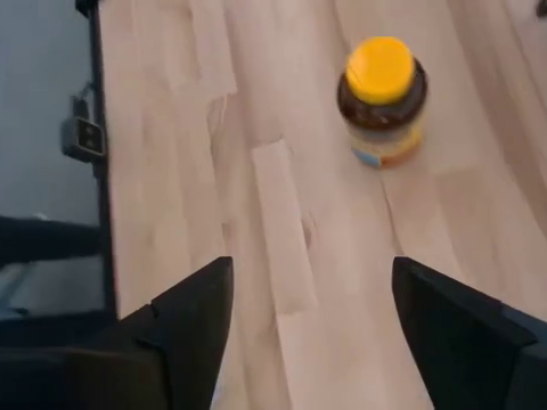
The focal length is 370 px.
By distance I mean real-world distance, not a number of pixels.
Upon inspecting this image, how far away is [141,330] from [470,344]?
0.06 meters

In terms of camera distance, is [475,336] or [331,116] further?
[331,116]

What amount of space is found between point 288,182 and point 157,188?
0.17 metres

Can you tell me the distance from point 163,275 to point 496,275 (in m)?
0.35

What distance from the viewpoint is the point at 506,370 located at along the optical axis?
2.34 inches

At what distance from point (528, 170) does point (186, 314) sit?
0.37m

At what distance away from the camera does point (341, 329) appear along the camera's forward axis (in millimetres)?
360

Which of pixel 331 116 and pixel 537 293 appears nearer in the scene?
pixel 537 293

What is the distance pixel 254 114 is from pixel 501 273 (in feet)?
1.01

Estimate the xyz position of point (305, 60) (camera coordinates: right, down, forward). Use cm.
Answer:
(3.8, -17.0, 43.3)

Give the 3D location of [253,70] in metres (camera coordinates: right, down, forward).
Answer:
(-0.024, -0.166, 0.453)

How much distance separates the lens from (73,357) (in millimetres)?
37

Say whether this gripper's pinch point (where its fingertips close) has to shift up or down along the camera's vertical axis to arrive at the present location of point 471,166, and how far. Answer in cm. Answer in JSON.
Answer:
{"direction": "up", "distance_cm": 5.7}

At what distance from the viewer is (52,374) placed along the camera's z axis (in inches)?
1.37

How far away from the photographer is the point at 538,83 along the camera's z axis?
0.35 metres

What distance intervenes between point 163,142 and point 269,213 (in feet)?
0.57

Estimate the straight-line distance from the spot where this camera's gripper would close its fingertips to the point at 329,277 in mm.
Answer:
274

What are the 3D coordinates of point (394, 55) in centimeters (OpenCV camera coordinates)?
(8.6, -10.6, 25.8)

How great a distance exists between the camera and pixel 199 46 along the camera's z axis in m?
0.49

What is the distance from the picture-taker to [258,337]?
385mm

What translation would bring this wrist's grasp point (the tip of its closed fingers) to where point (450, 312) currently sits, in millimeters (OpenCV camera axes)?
(24, 3, -34)

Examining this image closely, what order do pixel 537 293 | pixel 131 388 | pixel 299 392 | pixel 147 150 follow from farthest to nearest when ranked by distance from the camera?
1. pixel 147 150
2. pixel 299 392
3. pixel 537 293
4. pixel 131 388

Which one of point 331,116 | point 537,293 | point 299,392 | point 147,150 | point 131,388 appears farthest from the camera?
point 147,150

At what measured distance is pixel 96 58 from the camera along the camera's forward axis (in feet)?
1.78

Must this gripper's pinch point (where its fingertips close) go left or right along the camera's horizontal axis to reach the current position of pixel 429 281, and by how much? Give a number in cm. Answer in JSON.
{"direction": "right", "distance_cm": 2.4}

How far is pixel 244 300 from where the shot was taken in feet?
1.30
